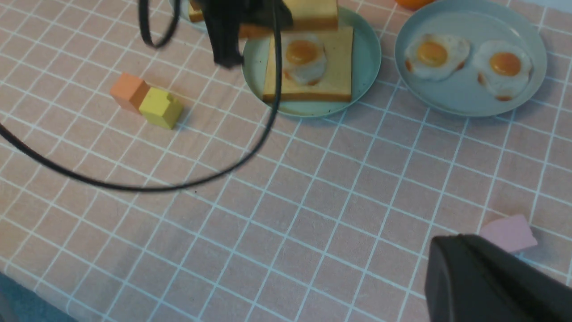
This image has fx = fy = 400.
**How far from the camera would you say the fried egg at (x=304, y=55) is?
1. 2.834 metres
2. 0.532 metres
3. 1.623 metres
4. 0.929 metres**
2

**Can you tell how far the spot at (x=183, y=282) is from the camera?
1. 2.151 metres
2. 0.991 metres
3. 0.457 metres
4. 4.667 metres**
3

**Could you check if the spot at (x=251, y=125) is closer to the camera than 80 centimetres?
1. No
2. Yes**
2

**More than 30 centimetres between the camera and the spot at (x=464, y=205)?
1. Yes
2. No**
1

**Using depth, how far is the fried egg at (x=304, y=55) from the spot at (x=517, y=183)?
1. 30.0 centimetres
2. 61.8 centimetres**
1

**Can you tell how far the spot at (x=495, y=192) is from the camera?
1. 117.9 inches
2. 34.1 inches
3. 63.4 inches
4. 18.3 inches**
4

